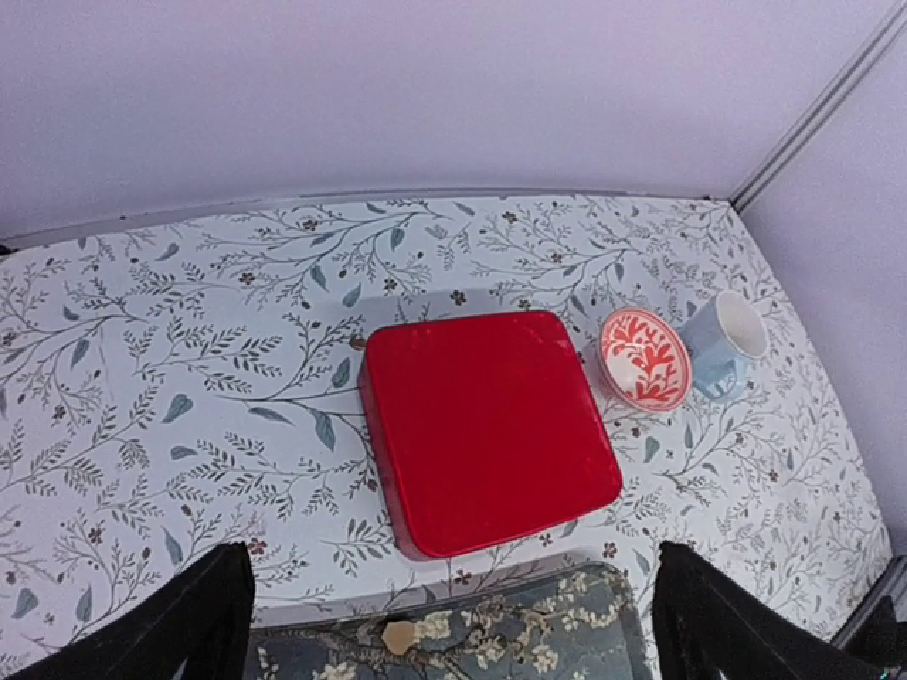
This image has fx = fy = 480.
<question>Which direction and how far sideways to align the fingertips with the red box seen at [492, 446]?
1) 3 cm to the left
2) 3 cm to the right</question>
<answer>2) 3 cm to the right</answer>
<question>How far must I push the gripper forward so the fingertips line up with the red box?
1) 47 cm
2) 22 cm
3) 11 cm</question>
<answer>2) 22 cm</answer>
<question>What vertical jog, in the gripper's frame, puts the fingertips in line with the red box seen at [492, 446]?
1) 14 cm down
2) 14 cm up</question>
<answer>1) 14 cm down</answer>
